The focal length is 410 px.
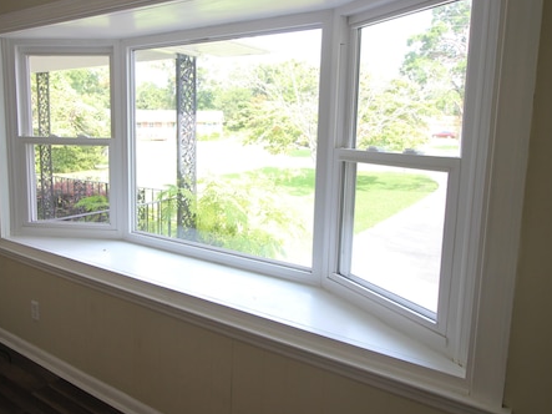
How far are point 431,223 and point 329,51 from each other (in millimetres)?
871

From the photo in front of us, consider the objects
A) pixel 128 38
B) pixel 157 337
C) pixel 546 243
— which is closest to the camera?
pixel 546 243

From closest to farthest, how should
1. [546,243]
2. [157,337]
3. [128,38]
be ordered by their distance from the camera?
[546,243] < [157,337] < [128,38]

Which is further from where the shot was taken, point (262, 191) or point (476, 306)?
point (262, 191)

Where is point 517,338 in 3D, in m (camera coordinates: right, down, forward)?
(0.67, 0.36, 1.24)

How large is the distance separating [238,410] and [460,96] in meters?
1.52

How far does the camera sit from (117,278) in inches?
82.9

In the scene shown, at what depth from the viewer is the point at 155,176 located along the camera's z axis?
2.56m

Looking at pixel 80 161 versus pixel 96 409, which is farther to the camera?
pixel 80 161

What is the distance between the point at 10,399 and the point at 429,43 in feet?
8.88

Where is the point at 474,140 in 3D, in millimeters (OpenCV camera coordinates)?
(624, -216, 1365)

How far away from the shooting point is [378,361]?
4.86ft

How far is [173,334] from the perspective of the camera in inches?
76.6

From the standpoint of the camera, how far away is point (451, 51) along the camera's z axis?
1453mm

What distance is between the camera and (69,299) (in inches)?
91.1

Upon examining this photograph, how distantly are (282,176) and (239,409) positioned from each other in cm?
109

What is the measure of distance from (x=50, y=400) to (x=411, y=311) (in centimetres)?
197

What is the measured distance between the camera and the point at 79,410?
7.01 feet

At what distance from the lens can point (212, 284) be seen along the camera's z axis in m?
2.01

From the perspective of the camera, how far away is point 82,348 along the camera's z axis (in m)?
2.31

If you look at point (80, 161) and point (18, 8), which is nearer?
point (18, 8)

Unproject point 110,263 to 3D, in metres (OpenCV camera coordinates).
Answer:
(-0.94, 0.32, 2.22)

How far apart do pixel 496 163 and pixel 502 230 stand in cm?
18
